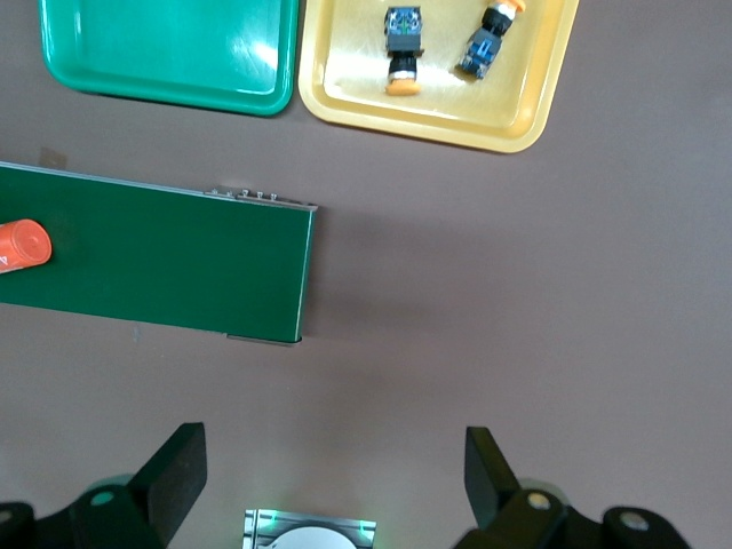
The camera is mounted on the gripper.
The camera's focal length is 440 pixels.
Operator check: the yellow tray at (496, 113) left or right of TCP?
right
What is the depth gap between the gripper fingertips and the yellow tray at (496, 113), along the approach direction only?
35.1 cm
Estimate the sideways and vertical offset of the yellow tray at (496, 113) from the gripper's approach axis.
right: 15.7 cm and up: 20.2 cm
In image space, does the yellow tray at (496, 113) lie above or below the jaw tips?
above
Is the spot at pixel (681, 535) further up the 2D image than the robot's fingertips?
no
